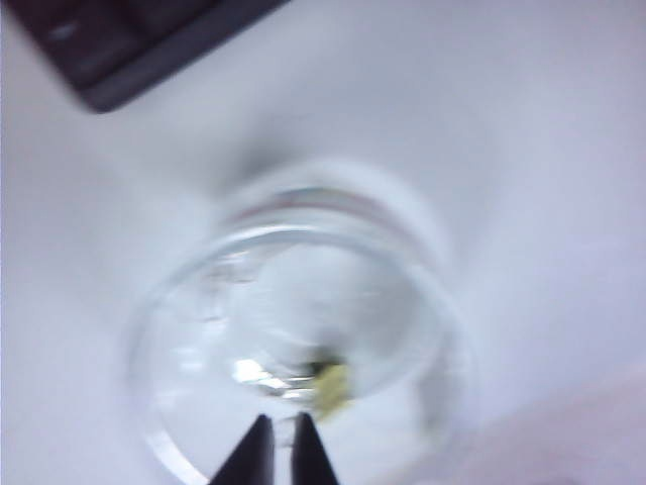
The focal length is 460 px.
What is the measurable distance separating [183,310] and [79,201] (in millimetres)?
59

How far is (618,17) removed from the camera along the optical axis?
5.90 inches

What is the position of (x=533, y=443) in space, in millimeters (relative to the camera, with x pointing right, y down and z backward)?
(119, 118, -272)

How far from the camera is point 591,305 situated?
182mm

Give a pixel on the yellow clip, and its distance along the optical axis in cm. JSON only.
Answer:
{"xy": [332, 388], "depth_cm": 19.9}

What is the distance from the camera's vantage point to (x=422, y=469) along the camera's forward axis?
0.281 meters

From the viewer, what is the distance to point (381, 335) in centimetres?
19.1

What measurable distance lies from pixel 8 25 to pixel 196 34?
0.251 feet

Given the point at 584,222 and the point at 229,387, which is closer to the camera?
the point at 584,222

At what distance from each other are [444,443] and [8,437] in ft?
0.752

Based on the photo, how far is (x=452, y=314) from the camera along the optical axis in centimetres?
18.7

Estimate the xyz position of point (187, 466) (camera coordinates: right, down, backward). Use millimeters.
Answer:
(-68, 104, -216)

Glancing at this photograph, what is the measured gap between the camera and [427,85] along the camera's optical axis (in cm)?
16.0

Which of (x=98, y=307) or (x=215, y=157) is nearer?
(x=215, y=157)

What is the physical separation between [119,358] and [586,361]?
0.648ft

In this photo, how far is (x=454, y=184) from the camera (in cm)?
17.0

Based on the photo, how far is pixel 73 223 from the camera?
7.18 inches

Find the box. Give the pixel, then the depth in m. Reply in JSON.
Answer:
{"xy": [193, 334], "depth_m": 0.195}
